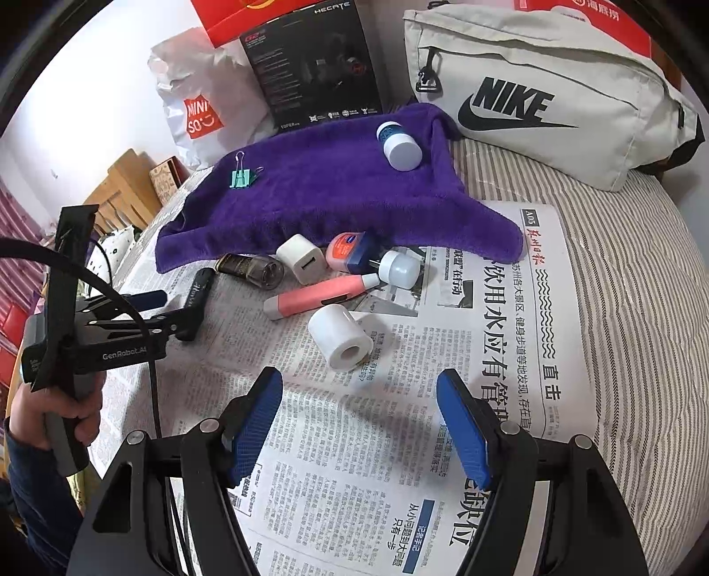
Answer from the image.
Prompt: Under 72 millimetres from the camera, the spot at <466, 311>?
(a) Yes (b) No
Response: (b)

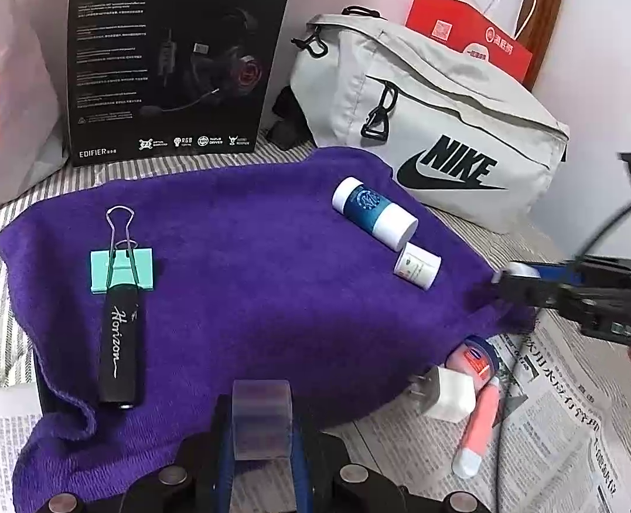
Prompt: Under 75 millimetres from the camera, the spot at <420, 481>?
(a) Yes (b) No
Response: (b)

